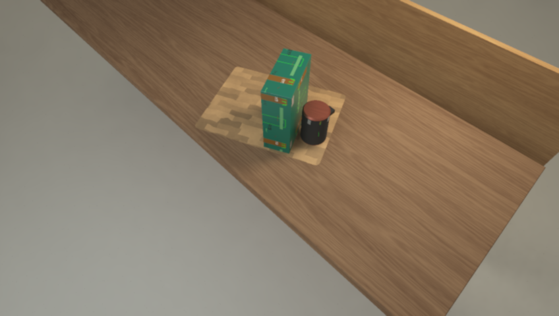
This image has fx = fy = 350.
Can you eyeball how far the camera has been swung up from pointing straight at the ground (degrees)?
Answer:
36
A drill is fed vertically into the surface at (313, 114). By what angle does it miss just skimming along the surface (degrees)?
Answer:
89
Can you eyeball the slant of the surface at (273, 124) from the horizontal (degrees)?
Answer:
90
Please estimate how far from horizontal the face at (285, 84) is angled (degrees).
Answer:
0
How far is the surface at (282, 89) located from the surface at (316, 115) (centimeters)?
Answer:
13.5
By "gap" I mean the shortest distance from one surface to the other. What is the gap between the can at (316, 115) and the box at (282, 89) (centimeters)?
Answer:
0.8
